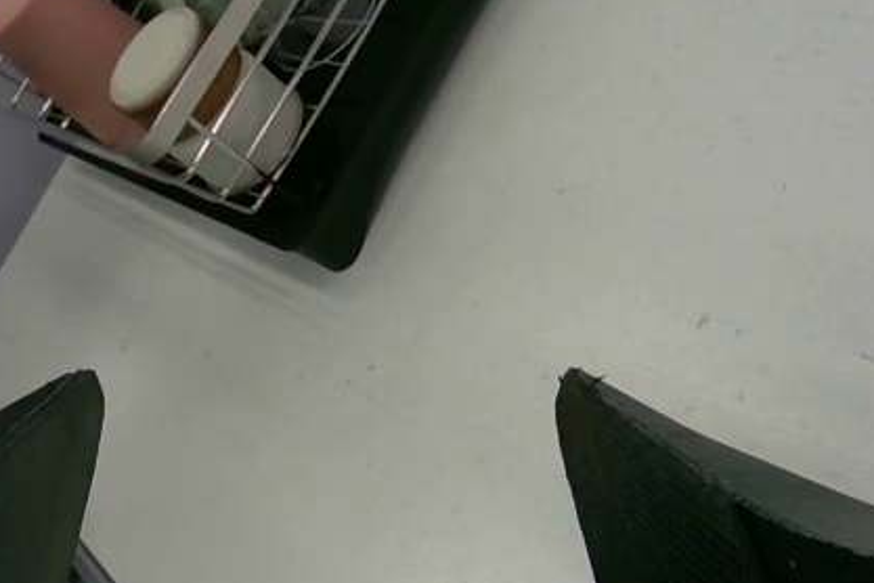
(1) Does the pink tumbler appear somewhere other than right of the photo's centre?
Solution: yes
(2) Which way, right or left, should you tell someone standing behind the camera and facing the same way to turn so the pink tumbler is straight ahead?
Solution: left
